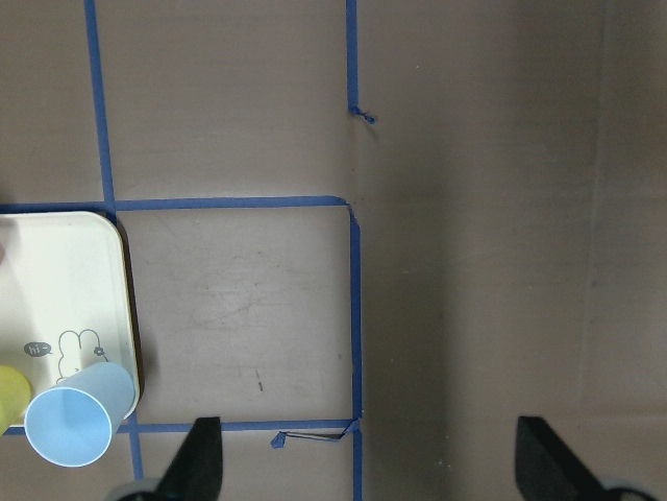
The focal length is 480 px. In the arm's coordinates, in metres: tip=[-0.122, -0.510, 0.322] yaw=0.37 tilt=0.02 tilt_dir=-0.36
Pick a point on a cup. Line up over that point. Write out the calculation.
Cup: pixel (73, 420)
Spot straight below the gripper: (345, 267)
Offset right in the picture ~ -0.272 m
Offset up in the picture ~ -0.141 m
Picture right, in the arm's axes = (cos(yaw), sin(yaw)) = (cos(0.37), sin(0.37)) = (0.932, 0.362)
Picture up, in the arm's axes = (-sin(yaw), cos(yaw)) = (-0.362, 0.932)
Move = offset right * picture right + offset up * picture up = -0.272 * (0.932, 0.362) + (-0.141) * (-0.362, 0.932) = (-0.202, -0.230) m
Goal = tip + move = (-0.122, -0.510) + (-0.202, -0.230) = (-0.324, -0.740) m
Length of the move = sqrt((-0.202)**2 + (-0.230)**2) = 0.306 m
Lined up before the move (within 0.02 m)? 0.306 >= 0.02, so no
